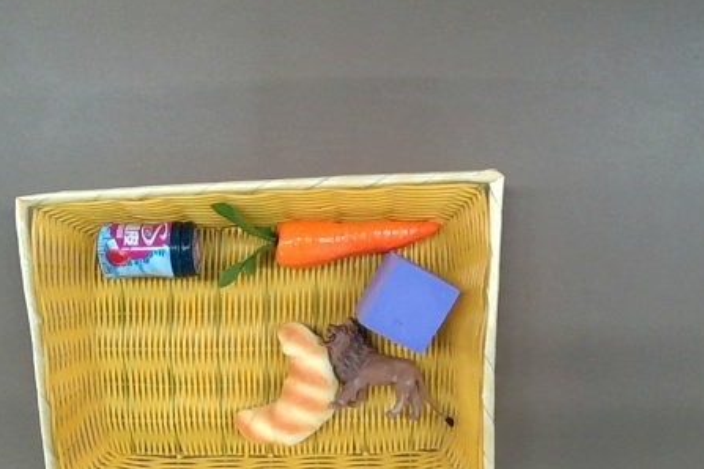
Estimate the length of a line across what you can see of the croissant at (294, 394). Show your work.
Actual size ≈ 10.3 cm
Endpoints: (271, 443), (321, 339)
Size in the image = √((321 - 271)² + (443 - 339)²) = 115 px
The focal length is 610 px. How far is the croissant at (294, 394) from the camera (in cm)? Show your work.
Depth = focal length × actual size / size in the image = 610 × 10.3 / 115 = 54.6 cm
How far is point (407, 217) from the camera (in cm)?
53.4
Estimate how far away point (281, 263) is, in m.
0.524
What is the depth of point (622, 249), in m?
0.540
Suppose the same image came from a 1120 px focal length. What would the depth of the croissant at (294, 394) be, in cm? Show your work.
Depth = focal length × actual size / size in the image = 1120 × 10.3 / 115 = 100.3 cm
